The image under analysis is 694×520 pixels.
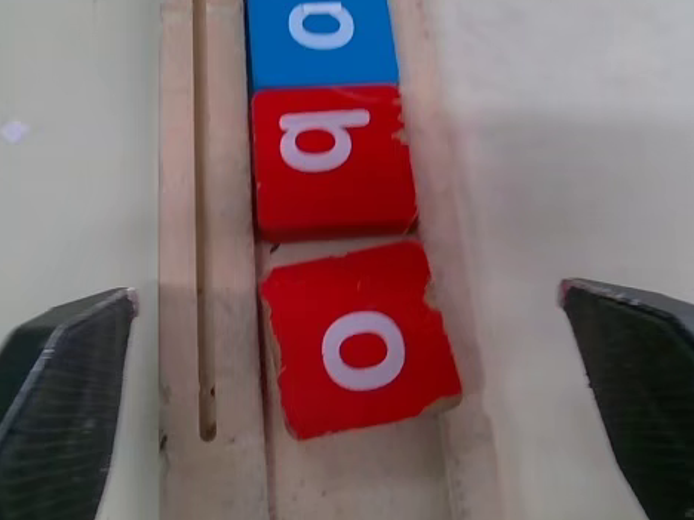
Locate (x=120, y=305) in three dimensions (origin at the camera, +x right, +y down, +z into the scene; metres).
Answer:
(-0.034, 0.007, 0.086)

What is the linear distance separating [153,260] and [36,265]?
0.022 meters

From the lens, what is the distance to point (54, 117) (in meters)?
0.118

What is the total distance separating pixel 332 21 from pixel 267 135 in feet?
0.101

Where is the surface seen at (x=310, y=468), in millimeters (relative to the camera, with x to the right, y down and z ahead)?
(-6, 35, 99)

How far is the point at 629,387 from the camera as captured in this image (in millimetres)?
83

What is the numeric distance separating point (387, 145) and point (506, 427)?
0.056 meters

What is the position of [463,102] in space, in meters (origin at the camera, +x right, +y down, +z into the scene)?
(0.025, -0.034, 0.128)

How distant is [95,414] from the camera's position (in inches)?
2.96

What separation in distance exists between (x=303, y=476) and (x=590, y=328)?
0.052m

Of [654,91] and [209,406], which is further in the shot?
[654,91]

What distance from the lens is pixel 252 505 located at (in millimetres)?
96

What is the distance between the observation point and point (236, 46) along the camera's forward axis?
0.125 meters

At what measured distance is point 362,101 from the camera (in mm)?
116

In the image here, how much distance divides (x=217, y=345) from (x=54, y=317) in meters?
0.033

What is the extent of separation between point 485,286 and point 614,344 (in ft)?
0.099

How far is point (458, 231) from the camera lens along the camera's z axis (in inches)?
4.59

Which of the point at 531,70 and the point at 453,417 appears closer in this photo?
the point at 453,417

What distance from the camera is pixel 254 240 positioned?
11.1 cm

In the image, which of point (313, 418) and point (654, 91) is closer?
point (313, 418)

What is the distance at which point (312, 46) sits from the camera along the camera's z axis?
11.9 cm
